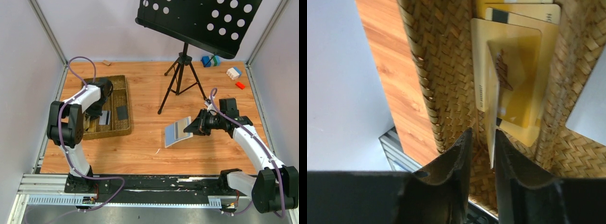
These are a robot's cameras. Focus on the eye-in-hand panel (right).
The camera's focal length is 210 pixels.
> How big is the gap between the gripper tips and the woven tray at <436, 64>? Give it in cm. Round it. Digits only.
6
> Quick one: lateral offset from the jaws to the orange-yellow card at <508, 83>? Give it in cm. Round it. Digits only. Count left as positive.
-2
